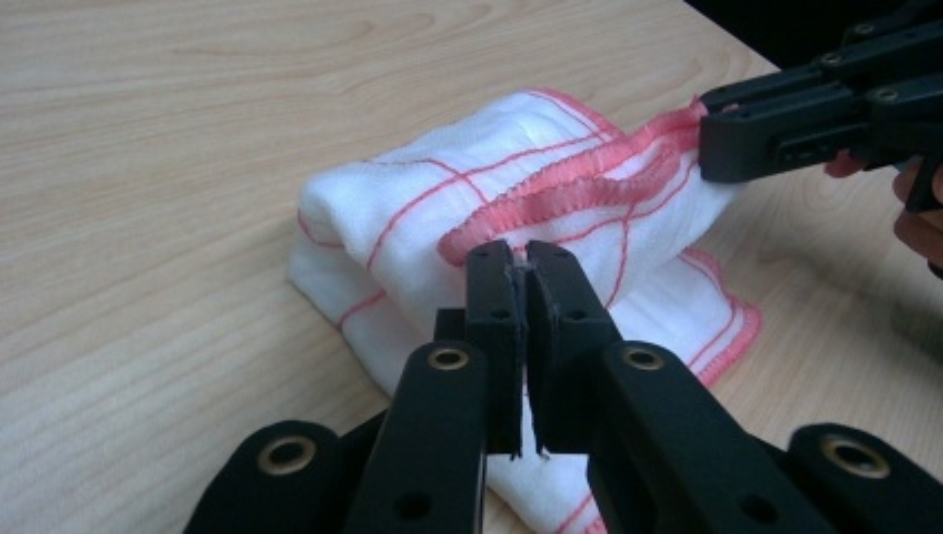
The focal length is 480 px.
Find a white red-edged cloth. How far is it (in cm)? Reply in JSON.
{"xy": [539, 139], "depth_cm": 16.0}
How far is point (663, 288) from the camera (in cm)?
19.0
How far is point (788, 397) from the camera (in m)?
0.186
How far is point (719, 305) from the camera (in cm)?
19.6
